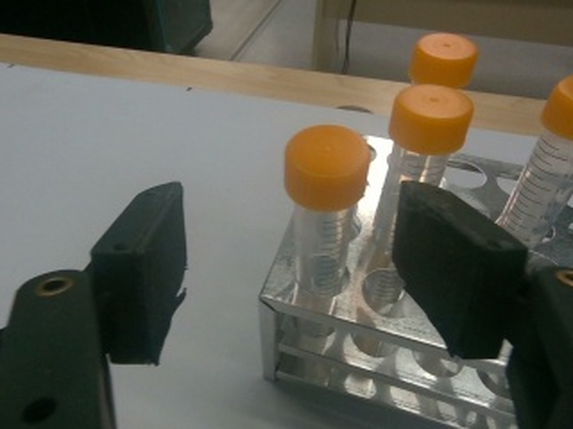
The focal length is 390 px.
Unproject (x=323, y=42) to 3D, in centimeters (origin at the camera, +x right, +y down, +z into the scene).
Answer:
(13.7, -65.3, 147.8)

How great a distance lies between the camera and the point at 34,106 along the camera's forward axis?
1.092ft

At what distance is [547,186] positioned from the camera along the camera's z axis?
0.433 feet

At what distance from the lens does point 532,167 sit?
13.4cm

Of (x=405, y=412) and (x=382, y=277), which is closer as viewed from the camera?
(x=382, y=277)

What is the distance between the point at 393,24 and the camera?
4.353 feet

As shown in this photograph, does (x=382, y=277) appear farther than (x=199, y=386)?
No

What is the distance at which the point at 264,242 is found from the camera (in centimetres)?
23.7

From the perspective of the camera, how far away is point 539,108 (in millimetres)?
389

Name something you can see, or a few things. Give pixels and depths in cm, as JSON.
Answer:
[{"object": "metal rack", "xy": [384, 356], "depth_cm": 14.1}]

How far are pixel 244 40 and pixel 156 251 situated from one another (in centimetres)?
216.1

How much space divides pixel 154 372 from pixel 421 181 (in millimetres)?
149

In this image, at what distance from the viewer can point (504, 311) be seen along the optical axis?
0.249 ft

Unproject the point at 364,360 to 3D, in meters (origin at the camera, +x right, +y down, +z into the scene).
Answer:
(0.028, 0.053, 0.143)

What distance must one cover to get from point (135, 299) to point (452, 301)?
0.06 metres

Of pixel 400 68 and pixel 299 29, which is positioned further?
pixel 299 29

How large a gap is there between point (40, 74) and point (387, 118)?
339mm

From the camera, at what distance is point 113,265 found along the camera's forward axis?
7.1cm
